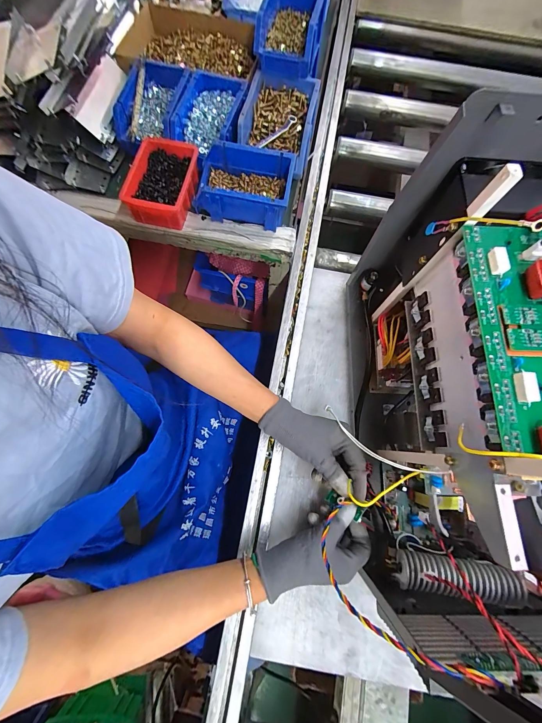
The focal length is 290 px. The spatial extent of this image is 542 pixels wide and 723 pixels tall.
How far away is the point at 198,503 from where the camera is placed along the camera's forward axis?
0.477m

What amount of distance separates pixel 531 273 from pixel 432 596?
14.25 inches

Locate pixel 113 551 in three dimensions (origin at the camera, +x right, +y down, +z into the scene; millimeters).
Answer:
(-243, 293, 443)

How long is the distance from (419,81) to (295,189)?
55.2 centimetres

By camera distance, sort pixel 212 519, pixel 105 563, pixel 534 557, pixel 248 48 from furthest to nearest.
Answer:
pixel 248 48 > pixel 212 519 > pixel 105 563 > pixel 534 557

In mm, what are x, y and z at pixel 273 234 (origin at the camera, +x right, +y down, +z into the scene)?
(5, -227, 519)

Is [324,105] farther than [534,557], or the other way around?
[324,105]

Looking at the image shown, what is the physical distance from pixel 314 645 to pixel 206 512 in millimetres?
250

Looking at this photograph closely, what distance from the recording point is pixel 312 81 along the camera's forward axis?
1.722ft

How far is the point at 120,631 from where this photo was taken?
0.281 metres

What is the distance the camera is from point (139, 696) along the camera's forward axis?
2.058ft

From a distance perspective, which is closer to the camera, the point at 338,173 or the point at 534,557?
the point at 534,557

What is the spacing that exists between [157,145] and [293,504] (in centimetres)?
64.1

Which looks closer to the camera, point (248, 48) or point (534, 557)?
point (534, 557)

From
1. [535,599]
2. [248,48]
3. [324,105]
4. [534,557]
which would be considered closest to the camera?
[534,557]

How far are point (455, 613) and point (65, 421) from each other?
0.443 meters

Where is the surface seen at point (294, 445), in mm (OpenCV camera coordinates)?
(30, 105, 360)

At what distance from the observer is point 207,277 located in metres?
0.715

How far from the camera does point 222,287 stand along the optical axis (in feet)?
2.432

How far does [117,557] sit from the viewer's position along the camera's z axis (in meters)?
0.439

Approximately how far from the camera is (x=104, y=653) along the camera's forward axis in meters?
0.271

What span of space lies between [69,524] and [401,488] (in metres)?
0.400

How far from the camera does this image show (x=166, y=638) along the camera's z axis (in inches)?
11.45
